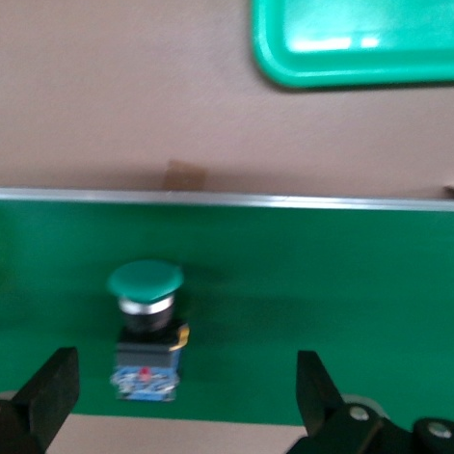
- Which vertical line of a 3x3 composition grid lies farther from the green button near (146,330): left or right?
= right
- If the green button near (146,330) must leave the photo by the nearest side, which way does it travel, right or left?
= left
